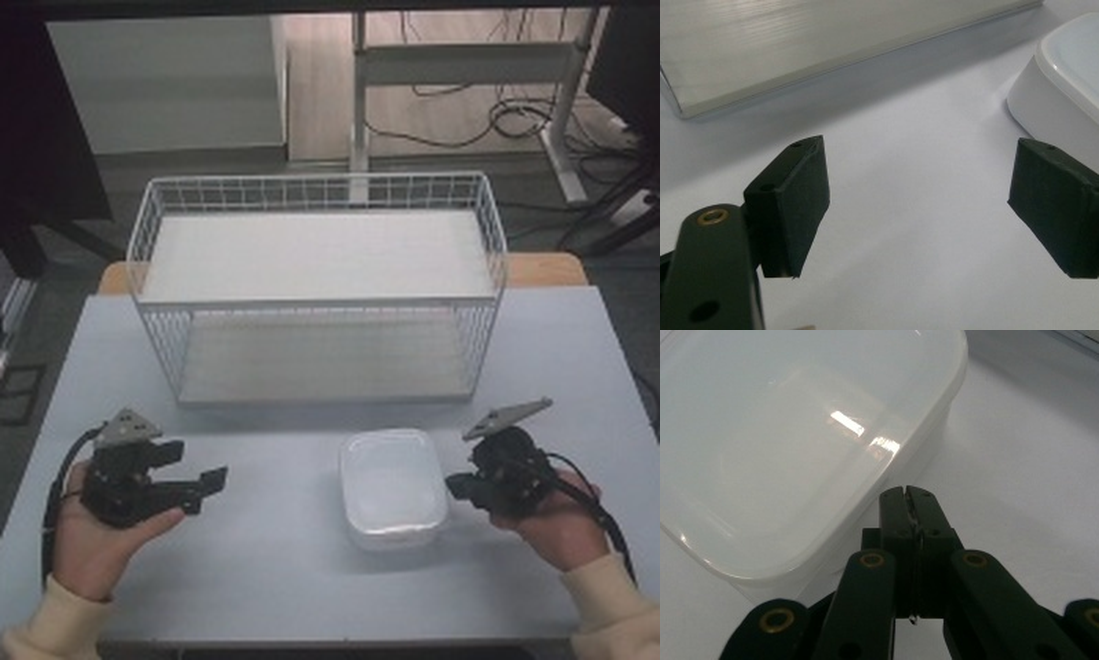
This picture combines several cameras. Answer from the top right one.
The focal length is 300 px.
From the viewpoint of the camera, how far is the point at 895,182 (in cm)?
20.5

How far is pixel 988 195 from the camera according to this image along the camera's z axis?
8.27 inches

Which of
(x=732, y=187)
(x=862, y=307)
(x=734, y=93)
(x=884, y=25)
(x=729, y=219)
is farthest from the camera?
(x=884, y=25)

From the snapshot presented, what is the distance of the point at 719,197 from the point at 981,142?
0.617 feet

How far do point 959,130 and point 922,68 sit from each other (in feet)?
0.23

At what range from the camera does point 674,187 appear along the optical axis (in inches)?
7.16

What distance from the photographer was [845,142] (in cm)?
21.5

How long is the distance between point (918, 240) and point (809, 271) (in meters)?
0.07

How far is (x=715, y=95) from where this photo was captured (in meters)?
0.20

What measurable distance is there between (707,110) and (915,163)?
146mm

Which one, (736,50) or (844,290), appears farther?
(736,50)

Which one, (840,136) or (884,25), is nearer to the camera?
(840,136)

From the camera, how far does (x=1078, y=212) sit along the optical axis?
73 mm

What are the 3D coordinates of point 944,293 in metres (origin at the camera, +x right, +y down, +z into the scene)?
(0.039, 0.076, 0.173)

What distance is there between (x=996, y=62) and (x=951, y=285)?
0.21 metres

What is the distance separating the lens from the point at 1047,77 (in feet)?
0.65

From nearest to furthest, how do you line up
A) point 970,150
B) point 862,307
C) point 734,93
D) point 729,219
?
point 729,219 → point 862,307 → point 734,93 → point 970,150

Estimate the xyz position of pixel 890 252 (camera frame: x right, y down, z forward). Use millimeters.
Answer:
(6, 53, 181)

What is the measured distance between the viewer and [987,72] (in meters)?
0.28

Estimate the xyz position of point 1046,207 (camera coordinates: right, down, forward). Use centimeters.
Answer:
(5.0, 1.3, 8.6)

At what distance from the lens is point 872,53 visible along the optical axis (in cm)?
25.1

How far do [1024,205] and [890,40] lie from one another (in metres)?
0.20

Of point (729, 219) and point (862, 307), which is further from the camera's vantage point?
point (862, 307)
